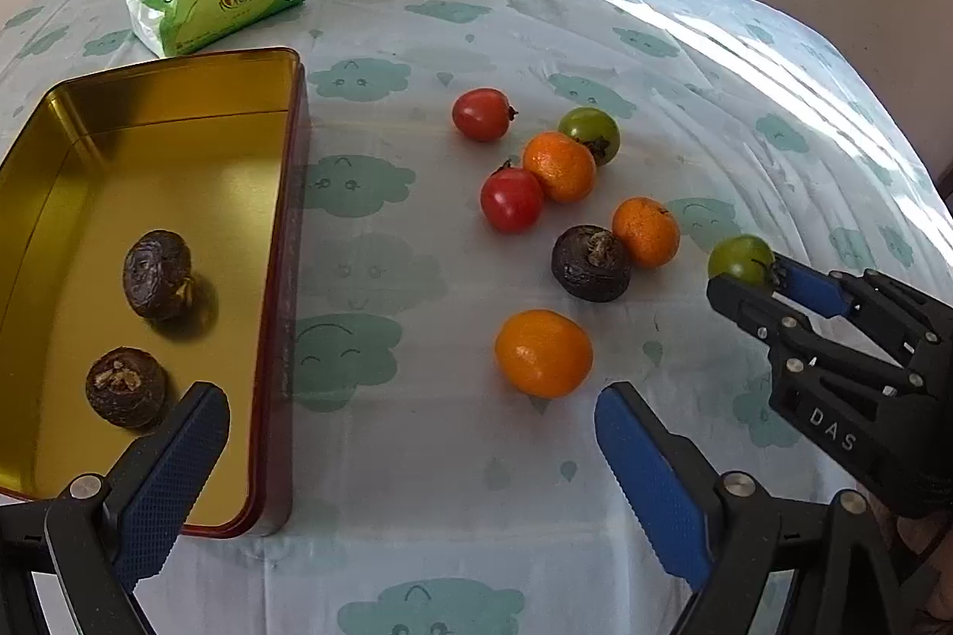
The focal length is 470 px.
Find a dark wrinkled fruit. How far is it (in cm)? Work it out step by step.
Position in the image: (590, 261)
Edge pixels: (586, 299), (596, 226)
Span in the image = sqrt((596 - 586)^2 + (299 - 226)^2) = 74 px
True span: about 3.4 cm
Depth = focal length * true span / span in the image = 470 * 3.4 / 74 = 21.6 cm
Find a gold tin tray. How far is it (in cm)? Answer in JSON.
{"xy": [193, 148], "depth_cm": 25.7}
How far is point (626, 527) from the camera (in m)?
0.156
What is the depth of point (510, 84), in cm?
30.4
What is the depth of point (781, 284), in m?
0.176
